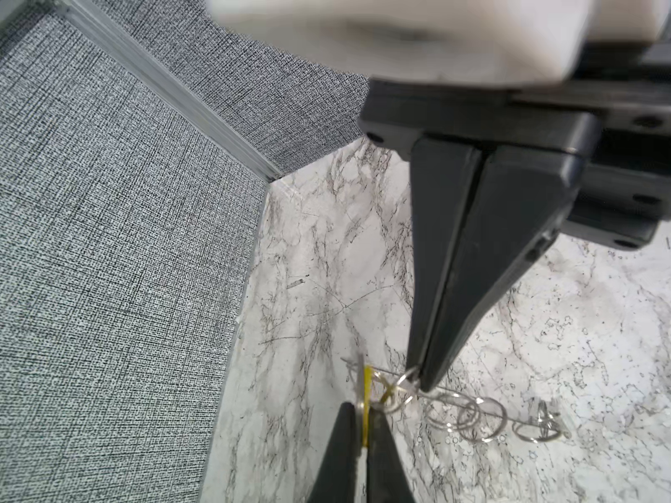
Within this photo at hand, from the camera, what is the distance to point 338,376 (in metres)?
0.406

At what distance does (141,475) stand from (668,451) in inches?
25.64

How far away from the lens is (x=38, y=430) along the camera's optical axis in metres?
0.395

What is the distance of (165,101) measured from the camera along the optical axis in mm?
627

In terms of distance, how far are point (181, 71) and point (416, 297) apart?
0.706 meters

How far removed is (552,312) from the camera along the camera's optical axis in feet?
0.916

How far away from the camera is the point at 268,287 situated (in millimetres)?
585

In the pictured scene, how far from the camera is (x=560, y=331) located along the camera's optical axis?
0.882 feet

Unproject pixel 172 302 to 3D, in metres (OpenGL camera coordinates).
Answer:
(-0.305, -0.092, -0.557)

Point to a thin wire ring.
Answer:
[406,382]

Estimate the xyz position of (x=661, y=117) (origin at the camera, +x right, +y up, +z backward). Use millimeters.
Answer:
(74, 29, -59)

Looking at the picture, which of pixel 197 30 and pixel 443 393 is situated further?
pixel 197 30

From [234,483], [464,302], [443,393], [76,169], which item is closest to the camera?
[464,302]

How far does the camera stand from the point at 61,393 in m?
0.419

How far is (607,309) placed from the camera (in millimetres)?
253

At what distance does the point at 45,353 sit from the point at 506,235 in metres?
0.575

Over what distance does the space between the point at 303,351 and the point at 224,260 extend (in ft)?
1.004

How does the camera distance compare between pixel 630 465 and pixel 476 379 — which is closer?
pixel 630 465
